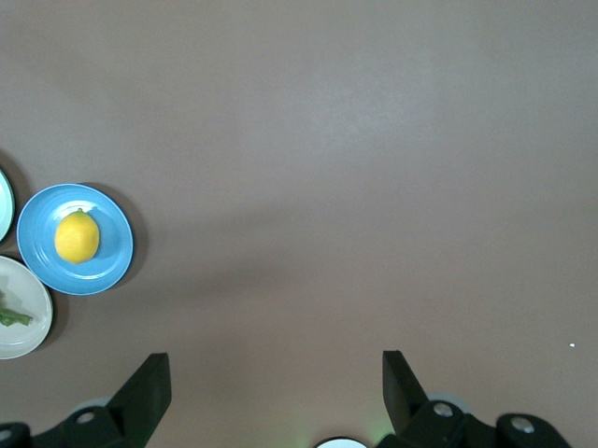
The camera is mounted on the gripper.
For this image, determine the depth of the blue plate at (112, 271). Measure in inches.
about 25.8in
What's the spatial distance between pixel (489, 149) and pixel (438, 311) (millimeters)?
about 307mm
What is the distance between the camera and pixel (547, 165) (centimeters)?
about 62.7cm
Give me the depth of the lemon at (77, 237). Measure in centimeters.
about 59.5cm
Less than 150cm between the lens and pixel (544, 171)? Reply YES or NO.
YES
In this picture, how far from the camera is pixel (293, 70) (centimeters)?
about 60.1cm
